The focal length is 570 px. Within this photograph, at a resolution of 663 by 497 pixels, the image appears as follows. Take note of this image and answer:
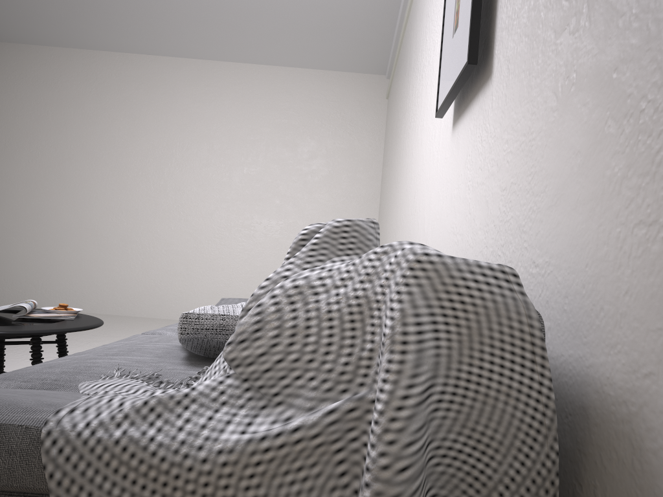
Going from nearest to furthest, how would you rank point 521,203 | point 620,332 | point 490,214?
point 620,332, point 521,203, point 490,214

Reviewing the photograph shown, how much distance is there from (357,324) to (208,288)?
641cm

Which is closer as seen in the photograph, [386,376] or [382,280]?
[386,376]

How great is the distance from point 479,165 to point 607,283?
0.92 meters

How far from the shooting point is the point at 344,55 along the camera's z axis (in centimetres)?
659

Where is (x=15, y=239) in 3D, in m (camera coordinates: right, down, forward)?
(-4.11, -0.12, 6.95)

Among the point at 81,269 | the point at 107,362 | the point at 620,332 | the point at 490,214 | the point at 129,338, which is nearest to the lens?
the point at 620,332

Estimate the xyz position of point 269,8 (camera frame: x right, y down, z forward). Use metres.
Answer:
(-0.82, -2.32, 5.52)

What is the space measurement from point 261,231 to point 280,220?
261 mm

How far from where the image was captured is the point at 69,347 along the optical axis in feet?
14.3

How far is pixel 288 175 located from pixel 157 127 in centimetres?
171

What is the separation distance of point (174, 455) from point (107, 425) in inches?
4.1

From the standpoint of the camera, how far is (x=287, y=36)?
20.2 ft

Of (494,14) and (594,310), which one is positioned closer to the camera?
(594,310)

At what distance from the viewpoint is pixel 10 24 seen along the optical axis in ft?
21.2

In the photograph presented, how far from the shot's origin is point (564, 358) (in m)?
0.94

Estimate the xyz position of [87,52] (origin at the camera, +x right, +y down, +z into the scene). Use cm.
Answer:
(-329, -243, 706)

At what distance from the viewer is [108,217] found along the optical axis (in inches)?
275

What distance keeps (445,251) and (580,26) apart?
121cm

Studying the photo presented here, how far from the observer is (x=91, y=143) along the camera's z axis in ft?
23.0

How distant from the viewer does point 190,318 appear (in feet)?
4.85

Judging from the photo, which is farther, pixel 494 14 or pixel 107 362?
pixel 494 14

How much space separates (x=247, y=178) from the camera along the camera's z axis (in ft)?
23.1
